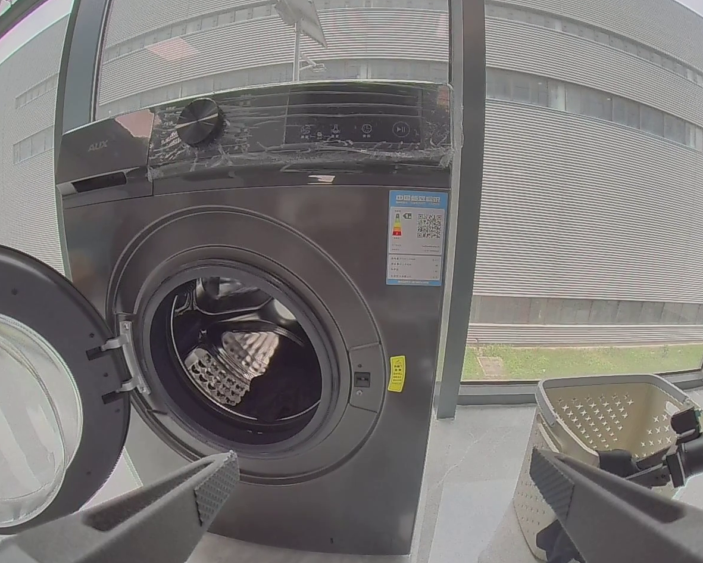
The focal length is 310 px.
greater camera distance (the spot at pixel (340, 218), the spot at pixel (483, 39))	the spot at pixel (483, 39)
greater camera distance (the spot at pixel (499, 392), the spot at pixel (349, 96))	the spot at pixel (499, 392)
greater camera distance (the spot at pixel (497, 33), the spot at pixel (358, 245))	the spot at pixel (497, 33)
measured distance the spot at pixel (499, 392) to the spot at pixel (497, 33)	1219 millimetres
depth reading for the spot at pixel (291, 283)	387 millimetres
